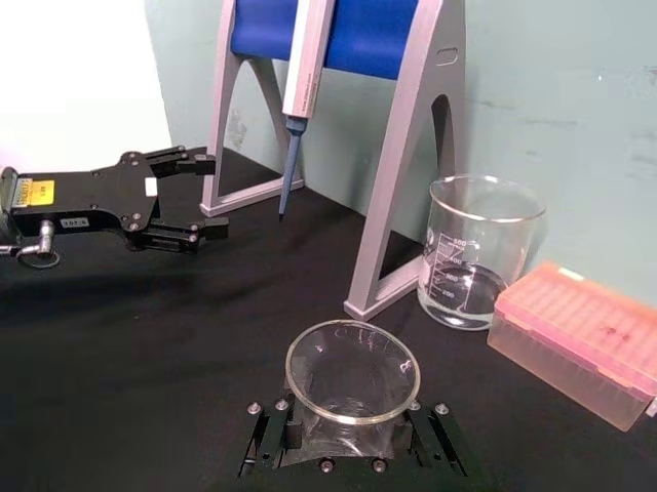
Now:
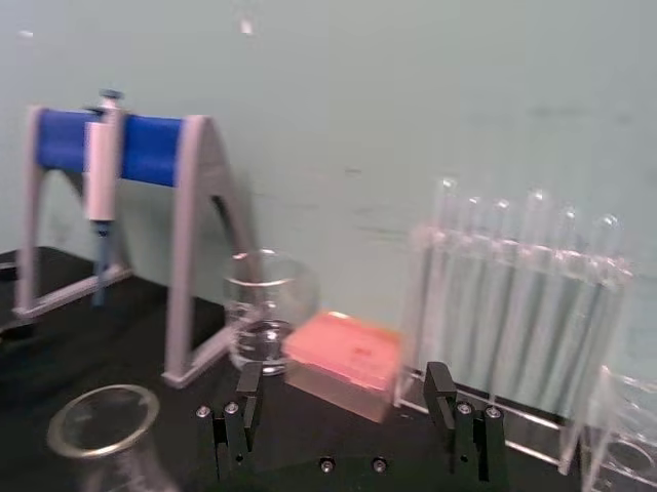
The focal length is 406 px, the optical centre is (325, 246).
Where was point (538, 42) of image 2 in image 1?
out of view
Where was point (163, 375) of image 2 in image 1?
[346, 304]
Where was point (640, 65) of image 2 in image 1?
out of view
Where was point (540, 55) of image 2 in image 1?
out of view
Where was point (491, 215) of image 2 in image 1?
out of view
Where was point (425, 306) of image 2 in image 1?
out of view
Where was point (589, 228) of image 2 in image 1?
out of view
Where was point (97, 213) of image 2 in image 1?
[296, 108]
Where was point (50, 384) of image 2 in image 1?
[232, 288]
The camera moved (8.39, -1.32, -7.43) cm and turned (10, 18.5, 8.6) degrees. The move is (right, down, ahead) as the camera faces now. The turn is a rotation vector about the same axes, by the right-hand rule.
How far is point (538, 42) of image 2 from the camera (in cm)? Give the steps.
Same point in image 1: out of view, so can't triangulate
Estimated depth ≈ 31.0 cm
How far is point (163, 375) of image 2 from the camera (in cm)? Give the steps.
Same point in image 1: (346, 304)
Lens distortion: small
With the camera's turn undone = (346, 304) rotated by (-10, -18.5, -8.6) degrees = (225, 389)
Parallax in x = 225 - 163 = 62 px
Pixels from centre = 225 - 325 = -100 px
Depth = (focal length * move right - pixels from centre * move ahead) / parallax = (406 * 8.39 - (-100) * (-7.43)) / 62 = (3406.34 - 743) / 62 = 2663.34 / 62 = 43.0 cm
